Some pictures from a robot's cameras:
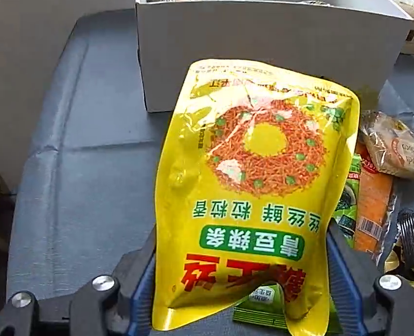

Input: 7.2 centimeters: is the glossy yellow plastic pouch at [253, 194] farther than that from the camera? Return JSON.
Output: {"estimate": true}
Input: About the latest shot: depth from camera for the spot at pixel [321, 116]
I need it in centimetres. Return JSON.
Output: {"estimate_cm": 10.9}
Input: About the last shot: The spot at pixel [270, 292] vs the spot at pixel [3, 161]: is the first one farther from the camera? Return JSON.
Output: {"estimate": false}
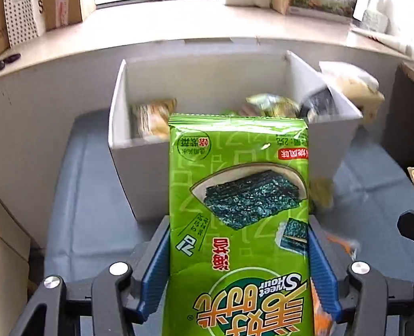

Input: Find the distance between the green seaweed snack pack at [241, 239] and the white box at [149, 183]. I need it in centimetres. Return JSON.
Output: {"estimate_cm": 16.2}
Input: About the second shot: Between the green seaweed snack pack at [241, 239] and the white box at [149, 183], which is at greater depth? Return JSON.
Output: {"estimate": "white box"}
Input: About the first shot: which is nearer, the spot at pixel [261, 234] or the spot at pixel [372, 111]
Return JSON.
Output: {"estimate": "spot at pixel [261, 234]"}
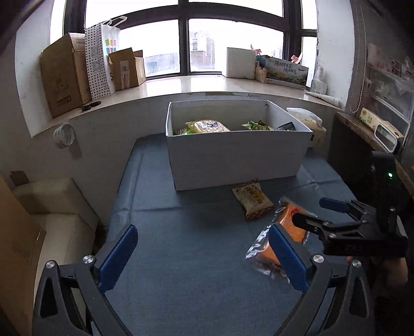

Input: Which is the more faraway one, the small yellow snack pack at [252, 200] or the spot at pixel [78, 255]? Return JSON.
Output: {"estimate": "spot at pixel [78, 255]"}
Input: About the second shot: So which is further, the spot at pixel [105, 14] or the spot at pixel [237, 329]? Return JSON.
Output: {"estimate": "spot at pixel [105, 14]"}
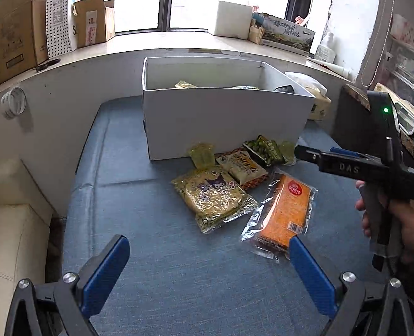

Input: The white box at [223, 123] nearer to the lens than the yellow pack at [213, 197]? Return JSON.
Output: {"estimate": false}
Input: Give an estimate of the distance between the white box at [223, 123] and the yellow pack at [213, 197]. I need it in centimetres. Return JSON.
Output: {"estimate_cm": 11.4}
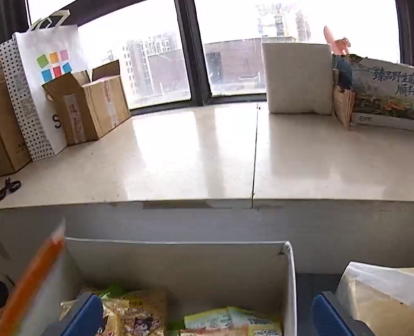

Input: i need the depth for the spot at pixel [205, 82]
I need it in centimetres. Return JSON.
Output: {"estimate_cm": 78.8}
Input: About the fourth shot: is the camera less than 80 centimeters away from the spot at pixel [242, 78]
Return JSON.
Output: {"estimate": true}
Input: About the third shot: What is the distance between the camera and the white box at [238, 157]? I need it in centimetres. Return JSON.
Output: {"estimate_cm": 27.7}
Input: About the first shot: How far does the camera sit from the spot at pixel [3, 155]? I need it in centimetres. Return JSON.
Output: {"estimate_cm": 68.8}
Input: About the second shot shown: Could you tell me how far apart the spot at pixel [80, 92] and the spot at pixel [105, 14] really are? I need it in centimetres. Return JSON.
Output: {"estimate_cm": 38.4}
